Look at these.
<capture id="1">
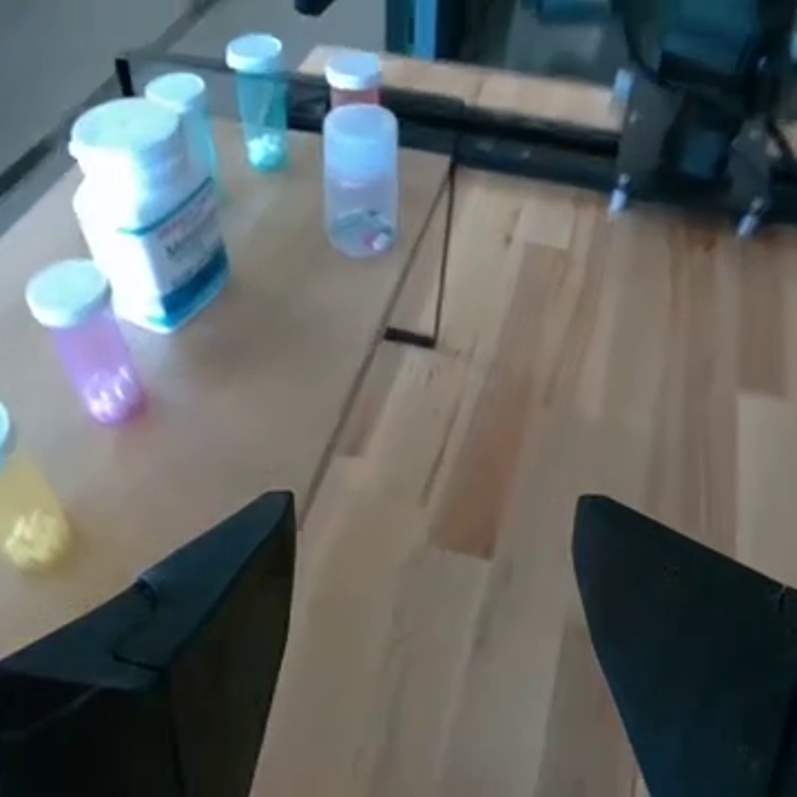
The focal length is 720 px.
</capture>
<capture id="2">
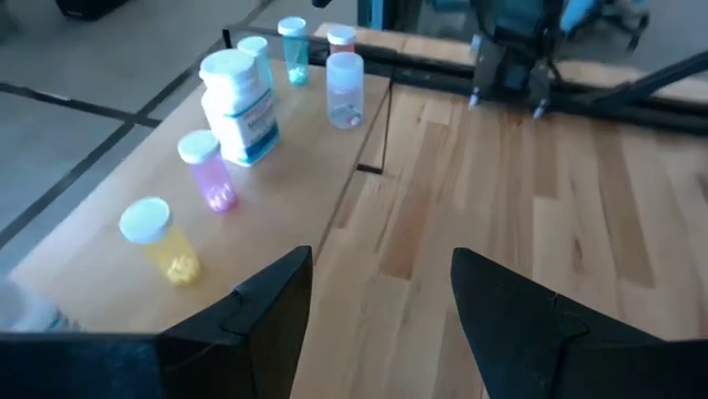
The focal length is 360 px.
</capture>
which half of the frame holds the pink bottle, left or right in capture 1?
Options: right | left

left

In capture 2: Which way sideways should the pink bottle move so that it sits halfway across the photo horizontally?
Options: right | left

right

